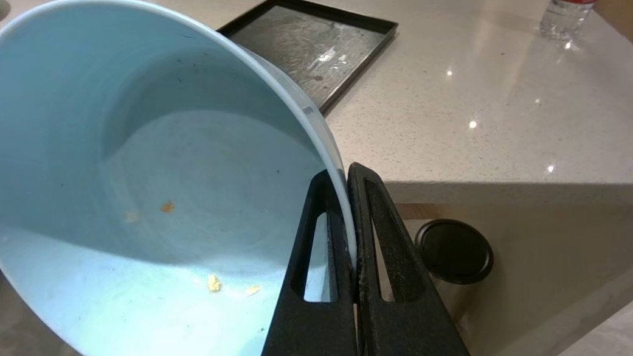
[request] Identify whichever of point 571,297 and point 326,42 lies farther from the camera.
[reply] Point 571,297.
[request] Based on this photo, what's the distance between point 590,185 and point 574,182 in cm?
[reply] Around 2.0 cm.
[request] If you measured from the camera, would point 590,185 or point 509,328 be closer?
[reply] Point 590,185.
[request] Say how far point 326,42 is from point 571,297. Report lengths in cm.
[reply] Around 67.7 cm.
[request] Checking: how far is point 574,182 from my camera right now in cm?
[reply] Around 45.1 cm.
